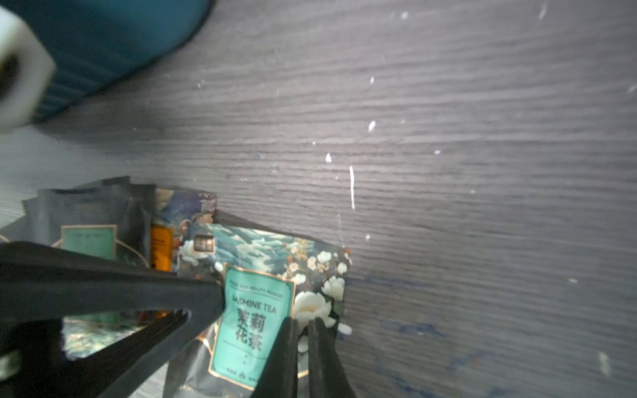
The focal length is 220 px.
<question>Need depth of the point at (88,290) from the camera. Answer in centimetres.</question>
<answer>6.3 cm</answer>
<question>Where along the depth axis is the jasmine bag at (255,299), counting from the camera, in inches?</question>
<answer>3.8 in</answer>
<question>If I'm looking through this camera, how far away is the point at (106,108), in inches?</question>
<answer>5.7 in</answer>
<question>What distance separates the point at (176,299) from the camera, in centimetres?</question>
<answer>8.3 cm</answer>
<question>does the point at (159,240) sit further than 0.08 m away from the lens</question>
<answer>yes</answer>
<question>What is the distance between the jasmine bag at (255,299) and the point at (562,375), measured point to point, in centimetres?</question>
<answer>10.9 cm</answer>
